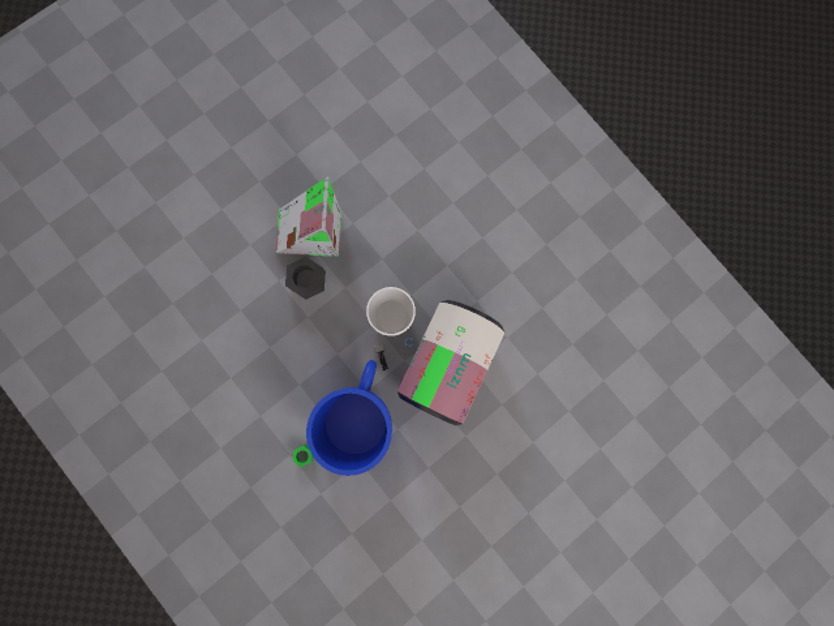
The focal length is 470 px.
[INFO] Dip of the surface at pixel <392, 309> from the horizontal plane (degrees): 1 degree
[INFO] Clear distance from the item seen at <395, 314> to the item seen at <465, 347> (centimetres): 1.7 cm
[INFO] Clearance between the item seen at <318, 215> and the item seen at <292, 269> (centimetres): 0.6 cm
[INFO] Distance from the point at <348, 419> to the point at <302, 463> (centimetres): 6.4 cm
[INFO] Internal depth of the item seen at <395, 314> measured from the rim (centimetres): 4.4 cm
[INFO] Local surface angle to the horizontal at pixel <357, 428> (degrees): 0 degrees
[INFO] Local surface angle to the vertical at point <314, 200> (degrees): 35 degrees
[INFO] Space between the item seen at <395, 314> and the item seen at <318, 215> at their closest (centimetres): 6.6 cm
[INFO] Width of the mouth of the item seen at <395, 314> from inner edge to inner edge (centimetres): 4.6 cm
